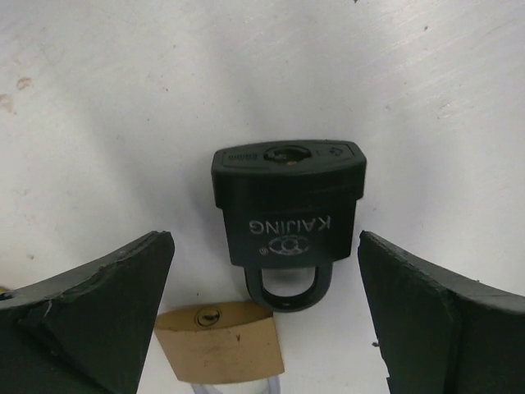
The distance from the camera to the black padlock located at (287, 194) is 11.3 cm.
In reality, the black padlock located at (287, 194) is 4.9 cm wide.
